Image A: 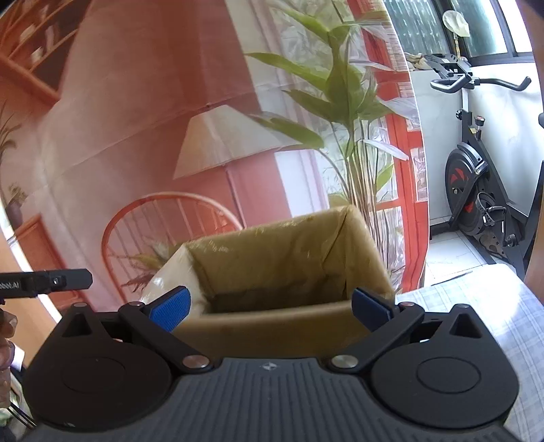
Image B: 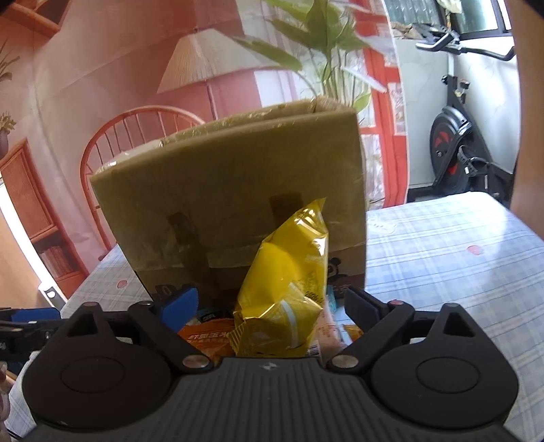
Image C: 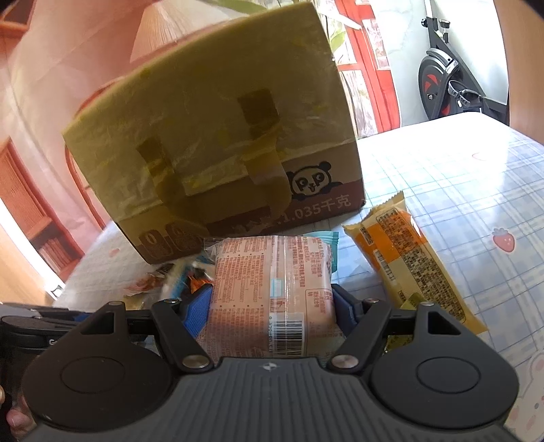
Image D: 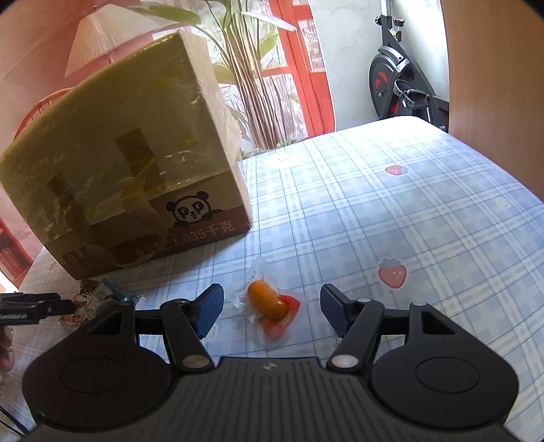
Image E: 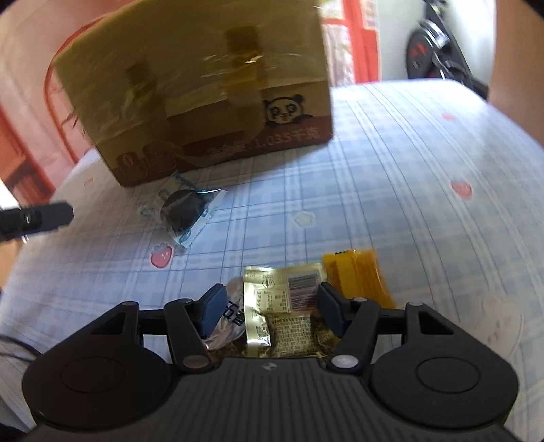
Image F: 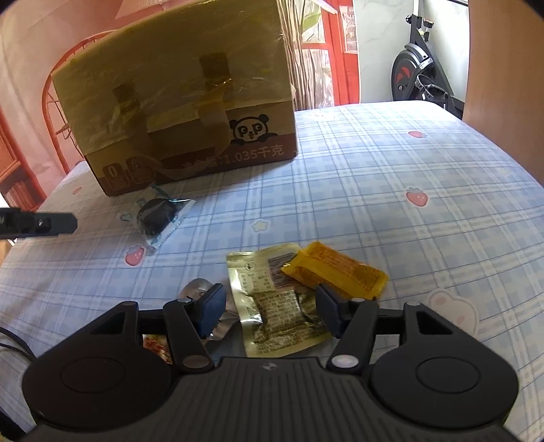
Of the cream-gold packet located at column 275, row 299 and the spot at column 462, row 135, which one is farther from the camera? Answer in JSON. {"value": "spot at column 462, row 135"}
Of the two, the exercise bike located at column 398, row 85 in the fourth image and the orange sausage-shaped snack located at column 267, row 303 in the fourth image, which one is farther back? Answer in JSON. {"value": "exercise bike"}
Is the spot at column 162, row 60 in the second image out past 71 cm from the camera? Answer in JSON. {"value": false}
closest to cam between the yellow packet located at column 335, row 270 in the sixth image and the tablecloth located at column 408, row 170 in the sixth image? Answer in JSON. {"value": "yellow packet"}
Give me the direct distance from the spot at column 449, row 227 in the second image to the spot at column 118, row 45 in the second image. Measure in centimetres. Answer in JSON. {"value_cm": 78.9}
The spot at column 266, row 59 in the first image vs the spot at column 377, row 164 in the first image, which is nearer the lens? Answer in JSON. {"value": "spot at column 266, row 59 in the first image"}
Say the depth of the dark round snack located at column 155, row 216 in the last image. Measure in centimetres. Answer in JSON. {"value_cm": 25.4}
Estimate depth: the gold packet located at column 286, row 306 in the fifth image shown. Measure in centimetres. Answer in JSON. {"value_cm": 13.5}
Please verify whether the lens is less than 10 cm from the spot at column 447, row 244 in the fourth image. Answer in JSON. {"value": false}
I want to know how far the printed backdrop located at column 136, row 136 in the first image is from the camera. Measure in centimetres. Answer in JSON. {"value_cm": 48.3}
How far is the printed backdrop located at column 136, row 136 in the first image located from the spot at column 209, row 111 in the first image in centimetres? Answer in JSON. {"value_cm": 17.4}
